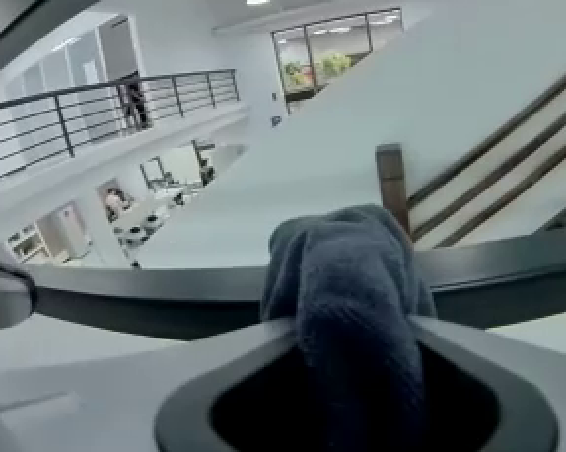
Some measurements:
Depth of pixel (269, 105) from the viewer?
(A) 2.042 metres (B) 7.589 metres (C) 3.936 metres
B
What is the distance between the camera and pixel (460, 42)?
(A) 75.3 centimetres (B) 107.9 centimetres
B
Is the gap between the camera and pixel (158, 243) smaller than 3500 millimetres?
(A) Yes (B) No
A
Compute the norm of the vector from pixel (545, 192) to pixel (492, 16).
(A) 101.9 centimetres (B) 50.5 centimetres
A
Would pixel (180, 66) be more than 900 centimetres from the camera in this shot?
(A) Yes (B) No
B
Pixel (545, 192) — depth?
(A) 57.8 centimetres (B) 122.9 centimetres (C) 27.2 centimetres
B
